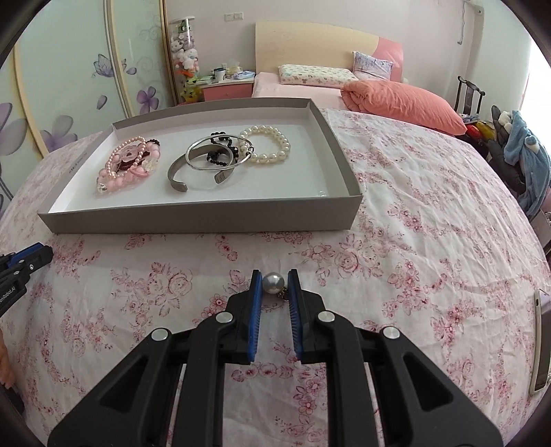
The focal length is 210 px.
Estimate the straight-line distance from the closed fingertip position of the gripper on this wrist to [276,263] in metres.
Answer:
0.013

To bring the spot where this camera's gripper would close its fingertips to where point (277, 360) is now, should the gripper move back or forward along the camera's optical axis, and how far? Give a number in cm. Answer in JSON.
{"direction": "back", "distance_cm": 3.0}

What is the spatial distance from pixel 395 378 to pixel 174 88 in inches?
97.10

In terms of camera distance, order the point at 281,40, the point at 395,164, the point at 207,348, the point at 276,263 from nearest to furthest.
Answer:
the point at 207,348
the point at 276,263
the point at 395,164
the point at 281,40

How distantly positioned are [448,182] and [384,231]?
0.157 m

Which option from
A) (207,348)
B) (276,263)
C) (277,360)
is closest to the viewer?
(207,348)

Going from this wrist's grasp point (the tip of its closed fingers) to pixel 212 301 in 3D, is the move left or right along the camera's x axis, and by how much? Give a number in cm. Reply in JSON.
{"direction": "left", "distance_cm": 4.0}

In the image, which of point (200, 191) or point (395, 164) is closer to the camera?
point (200, 191)

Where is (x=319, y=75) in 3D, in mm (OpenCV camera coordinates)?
(348, -1177, 1360)

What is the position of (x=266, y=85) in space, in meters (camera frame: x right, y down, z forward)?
(-0.067, -1.061, 1.385)

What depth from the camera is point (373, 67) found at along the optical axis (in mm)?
1441

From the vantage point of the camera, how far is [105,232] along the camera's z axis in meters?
0.146

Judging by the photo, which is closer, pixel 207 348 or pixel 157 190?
pixel 207 348

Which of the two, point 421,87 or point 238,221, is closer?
point 238,221

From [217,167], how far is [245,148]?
0.117 feet

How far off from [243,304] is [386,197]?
162 millimetres

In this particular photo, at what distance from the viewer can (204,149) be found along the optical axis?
212mm

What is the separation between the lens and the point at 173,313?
0.113 metres

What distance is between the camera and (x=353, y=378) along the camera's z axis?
0.044 meters

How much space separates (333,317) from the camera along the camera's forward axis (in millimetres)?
72

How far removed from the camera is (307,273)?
134mm

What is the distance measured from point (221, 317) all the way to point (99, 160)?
326 mm

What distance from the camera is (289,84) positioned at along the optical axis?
1.402 m

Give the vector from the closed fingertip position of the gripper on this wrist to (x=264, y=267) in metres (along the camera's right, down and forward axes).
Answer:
(-0.008, -0.008, 0.007)

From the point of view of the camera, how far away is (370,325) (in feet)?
0.357

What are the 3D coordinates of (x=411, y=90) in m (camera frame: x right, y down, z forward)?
(0.765, -0.743, 0.831)

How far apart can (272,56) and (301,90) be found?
694 mm
